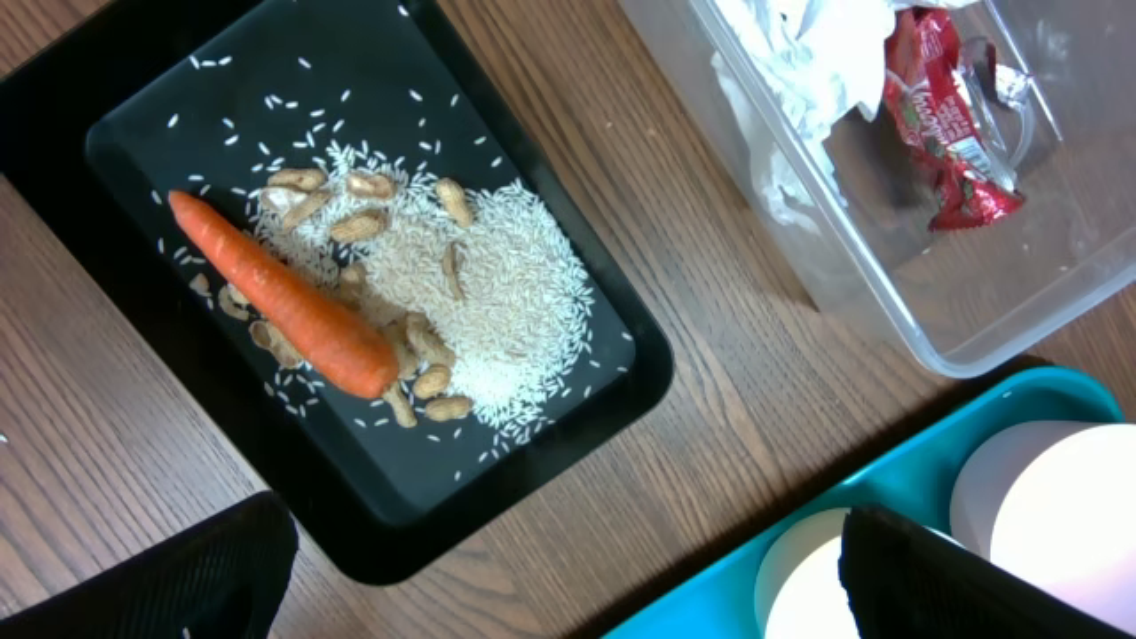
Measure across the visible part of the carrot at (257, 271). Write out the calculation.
Real span ≈ 13.6 cm
Endpoints: (169, 193), (386, 386)
Span in the image = √((386 - 169)² + (386 - 193)²) = 290 px
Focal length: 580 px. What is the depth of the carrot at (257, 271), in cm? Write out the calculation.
Depth = focal length · real span / span in the image = 580 · 13.6 / 290 = 27.2 cm
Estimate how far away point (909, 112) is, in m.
0.257
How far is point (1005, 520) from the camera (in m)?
0.277
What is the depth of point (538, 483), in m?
0.284
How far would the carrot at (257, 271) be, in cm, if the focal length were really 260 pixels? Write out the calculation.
Depth = focal length · real span / span in the image = 260 · 13.6 / 290 = 12.2 cm
